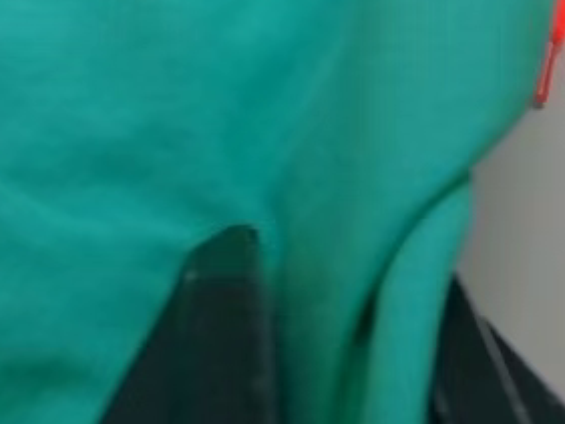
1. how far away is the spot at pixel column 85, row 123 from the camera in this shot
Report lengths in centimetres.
9.9
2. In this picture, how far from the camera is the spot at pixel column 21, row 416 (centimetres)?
8.8
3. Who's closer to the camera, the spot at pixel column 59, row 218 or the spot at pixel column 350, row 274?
spot at pixel column 350, row 274
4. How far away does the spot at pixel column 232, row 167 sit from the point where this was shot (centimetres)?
9.9
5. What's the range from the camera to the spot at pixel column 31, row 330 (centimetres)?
9.0
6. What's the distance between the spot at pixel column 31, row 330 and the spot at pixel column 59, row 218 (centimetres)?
1.4
